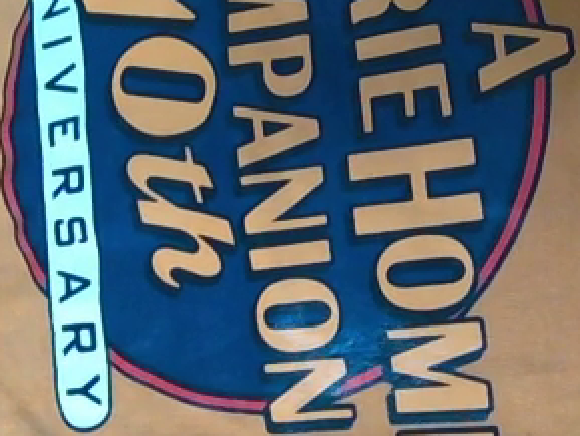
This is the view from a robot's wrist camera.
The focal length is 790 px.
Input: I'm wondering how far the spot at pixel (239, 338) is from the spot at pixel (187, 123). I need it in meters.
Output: 0.060 m
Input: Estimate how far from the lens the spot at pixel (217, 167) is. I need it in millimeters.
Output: 212 mm
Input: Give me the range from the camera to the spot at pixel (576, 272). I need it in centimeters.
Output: 17.3 cm
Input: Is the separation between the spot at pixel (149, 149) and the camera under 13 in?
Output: yes
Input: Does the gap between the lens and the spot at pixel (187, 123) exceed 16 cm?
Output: yes
